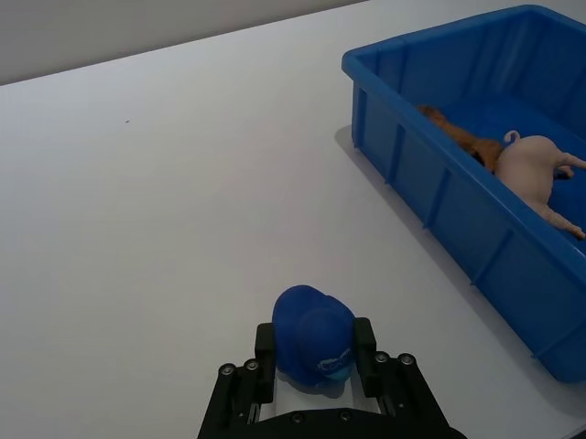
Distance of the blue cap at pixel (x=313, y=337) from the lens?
roughly 5.8 inches
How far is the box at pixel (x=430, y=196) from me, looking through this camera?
roughly 8.5 inches
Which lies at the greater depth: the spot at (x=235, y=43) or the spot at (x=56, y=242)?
the spot at (x=235, y=43)
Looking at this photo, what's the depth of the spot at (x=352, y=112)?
roughly 10.5 inches
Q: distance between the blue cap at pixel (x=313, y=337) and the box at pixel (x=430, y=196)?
roughly 4.6 inches
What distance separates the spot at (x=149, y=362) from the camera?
roughly 7.3 inches
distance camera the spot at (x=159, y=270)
roughly 8.7 inches
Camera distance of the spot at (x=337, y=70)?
roughly 14.4 inches
